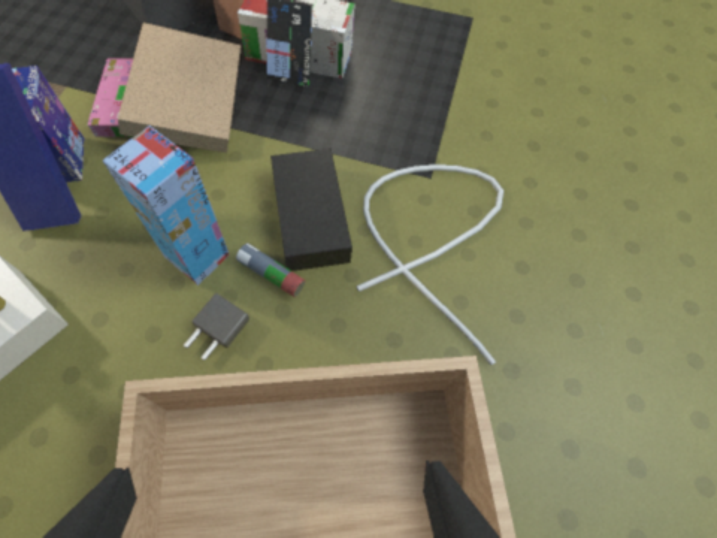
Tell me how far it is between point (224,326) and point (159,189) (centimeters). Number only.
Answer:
13.6
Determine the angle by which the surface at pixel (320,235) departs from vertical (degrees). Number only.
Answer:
90
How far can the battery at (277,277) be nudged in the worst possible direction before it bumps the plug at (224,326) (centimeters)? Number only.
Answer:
3.7
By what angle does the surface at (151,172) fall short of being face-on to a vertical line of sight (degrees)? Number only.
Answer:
0
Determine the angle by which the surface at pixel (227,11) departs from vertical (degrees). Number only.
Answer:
0
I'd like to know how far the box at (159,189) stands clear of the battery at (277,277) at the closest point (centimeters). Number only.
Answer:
1.1
